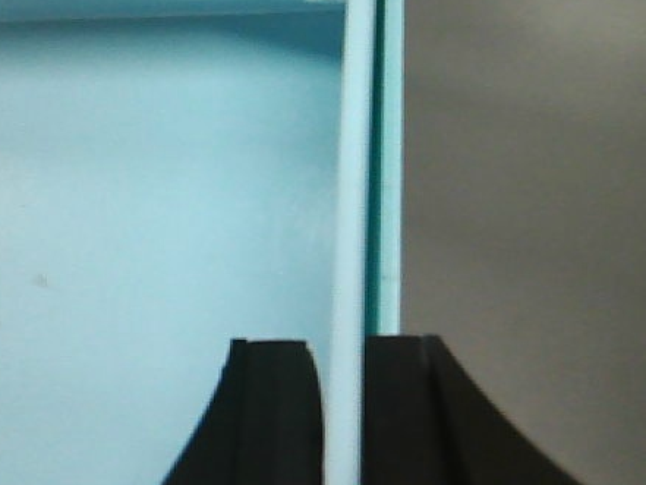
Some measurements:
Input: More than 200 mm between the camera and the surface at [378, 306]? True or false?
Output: False.
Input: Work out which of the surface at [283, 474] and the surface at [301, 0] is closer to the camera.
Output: The surface at [283, 474].
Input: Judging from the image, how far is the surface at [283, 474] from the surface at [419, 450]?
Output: 17 mm.
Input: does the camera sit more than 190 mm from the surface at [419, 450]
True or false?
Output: False.
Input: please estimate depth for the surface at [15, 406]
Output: 215 mm.
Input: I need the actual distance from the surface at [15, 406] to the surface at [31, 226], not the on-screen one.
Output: 52 mm.
